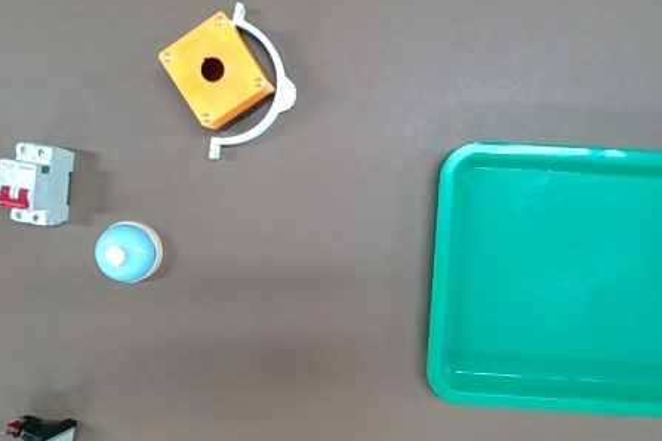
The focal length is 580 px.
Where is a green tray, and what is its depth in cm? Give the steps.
Position in the image: (603, 283)
Edge pixels: (600, 411), (616, 149)
Size in the image = √((616 - 600)² + (411 - 149)²) = 262 px
Actual size ≈ 25.7 cm
Depth = focal length × actual size / size in the image = 580 × 25.7 / 262 = 56.9 cm
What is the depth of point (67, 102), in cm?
58.2
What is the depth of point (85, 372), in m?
0.62
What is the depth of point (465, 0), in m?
0.55
